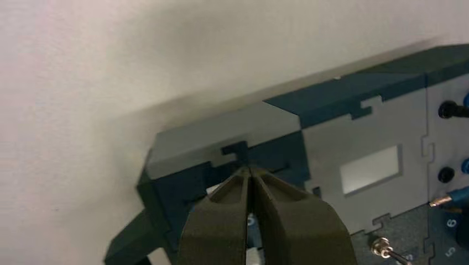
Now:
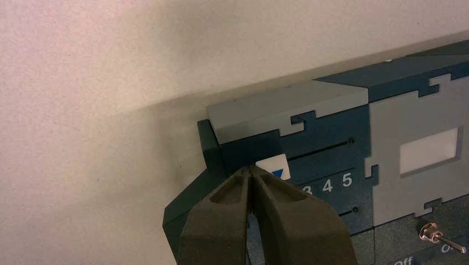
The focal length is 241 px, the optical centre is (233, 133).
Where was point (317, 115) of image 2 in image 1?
[249, 144]
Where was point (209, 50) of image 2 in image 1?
[158, 78]
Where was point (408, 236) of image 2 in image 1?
[360, 251]
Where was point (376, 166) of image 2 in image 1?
[318, 188]
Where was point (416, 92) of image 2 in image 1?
[349, 115]
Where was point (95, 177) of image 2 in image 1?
[53, 208]
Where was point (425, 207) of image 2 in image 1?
[374, 223]
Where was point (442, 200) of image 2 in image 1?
[390, 215]
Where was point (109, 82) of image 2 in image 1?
[60, 115]
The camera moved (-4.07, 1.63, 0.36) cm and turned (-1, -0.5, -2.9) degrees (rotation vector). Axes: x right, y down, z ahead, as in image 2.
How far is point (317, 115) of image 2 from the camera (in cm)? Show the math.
Same point in image 1: (249, 144)
Lens distortion: small
Corrected for the turn = (249, 144) rotated by (1, 0.5, 2.9) degrees = (251, 141)
Disparity in x = 251 - 317 = -66 px
Pixels from centre = 251 - 233 = 18 px
Depth = (focal length · move right - pixels from centre · move ahead) / disparity = (241 · (-4.07) - 18 · 0.36) / (-66) = (-980.87 - 6.48) / (-66) = -987.35 / (-66) = 15.0 cm
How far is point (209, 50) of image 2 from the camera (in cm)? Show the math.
Same point in image 1: (158, 78)
Lens distortion: small
Corrected for the turn = (158, 78) rotated by (1, 0.5, 2.9) degrees = (163, 70)
Disparity in x = 163 - 209 = -46 px
Pixels from centre = 163 - 233 = -70 px
Depth = (focal length · move right - pixels from centre · move ahead) / disparity = (241 · (-4.07) - (-70) · 0.36) / (-46) = (-980.87 - (-25.2)) / (-46) = -955.67 / (-46) = 20.8 cm
